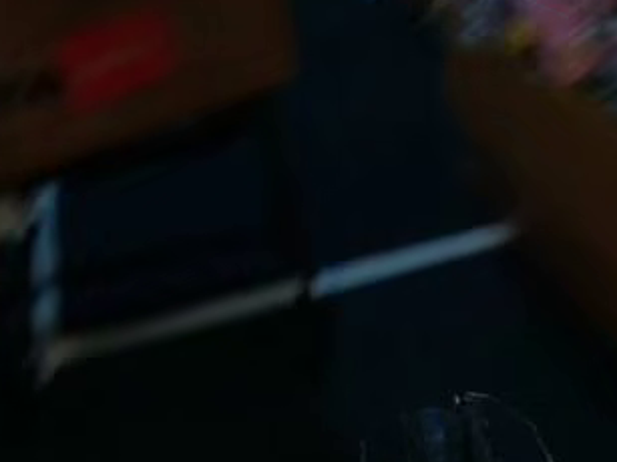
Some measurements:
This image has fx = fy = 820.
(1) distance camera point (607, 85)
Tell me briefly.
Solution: 33.9 inches or so.
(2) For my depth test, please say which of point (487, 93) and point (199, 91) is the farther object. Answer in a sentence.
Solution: Point (487, 93) is further away.
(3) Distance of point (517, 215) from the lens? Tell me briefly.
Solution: Approximately 42.3 inches.
